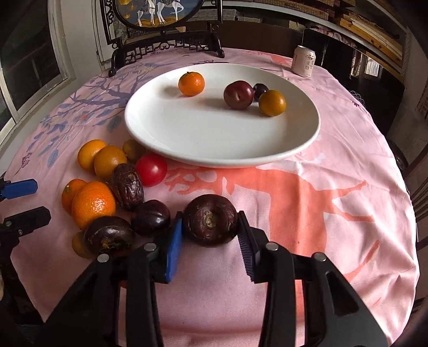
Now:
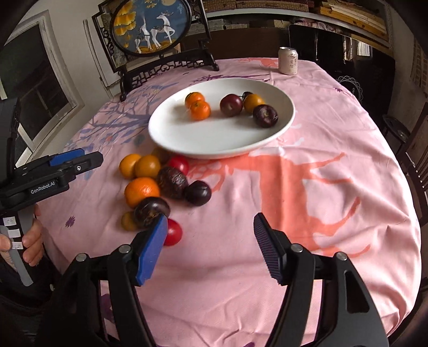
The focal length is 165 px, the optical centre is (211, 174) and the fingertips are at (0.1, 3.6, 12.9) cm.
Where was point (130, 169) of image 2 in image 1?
[89, 161]
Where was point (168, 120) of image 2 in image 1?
[153, 103]
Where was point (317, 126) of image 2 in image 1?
[338, 141]
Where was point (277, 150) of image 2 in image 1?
[294, 165]
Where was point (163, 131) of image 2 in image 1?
[142, 117]
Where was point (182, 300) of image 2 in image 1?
out of view
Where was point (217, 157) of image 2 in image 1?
[212, 166]
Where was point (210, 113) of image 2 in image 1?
[209, 101]
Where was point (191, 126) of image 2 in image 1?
[181, 115]
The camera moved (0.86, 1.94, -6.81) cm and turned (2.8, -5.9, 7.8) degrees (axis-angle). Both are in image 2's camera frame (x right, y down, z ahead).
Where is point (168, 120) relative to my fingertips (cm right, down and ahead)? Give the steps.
Same point in image 1: (153, 103)
Lens distortion: too large to triangulate
Depth by eye ≈ 29.8 cm
Right of the camera ≈ -8.4 cm
Down from the camera ≈ -10.4 cm
Offset = (right, down, depth) − fingertips = (-8.4, -10.4, 29.8) − (0.1, 3.6, 12.9) = (-8.5, -14.0, 16.9) cm
Is that point where the fingertips would close? no
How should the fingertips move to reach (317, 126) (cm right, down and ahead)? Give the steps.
Same point in image 1: (338, 141)
Lens distortion: too large to triangulate
Depth by eye ≈ 23.0 cm
Right of the camera ≈ 18.0 cm
Down from the camera ≈ -8.2 cm
Offset = (right, down, depth) − fingertips = (18.0, -8.2, 23.0) − (0.1, 3.6, 12.9) = (17.9, -11.8, 10.1) cm
Is that point where the fingertips would close? no
